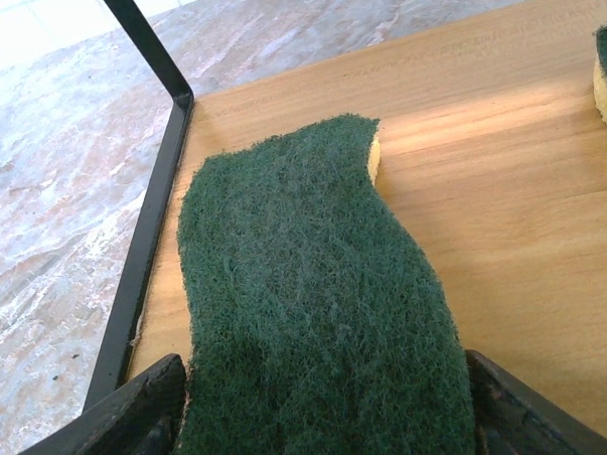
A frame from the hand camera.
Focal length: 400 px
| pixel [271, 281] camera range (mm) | 111 |
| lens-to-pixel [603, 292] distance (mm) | 99 |
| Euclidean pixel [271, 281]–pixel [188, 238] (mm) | 38 |
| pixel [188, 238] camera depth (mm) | 132 |
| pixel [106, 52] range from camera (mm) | 352 |
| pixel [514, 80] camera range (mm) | 155 |
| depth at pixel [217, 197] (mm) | 137 |
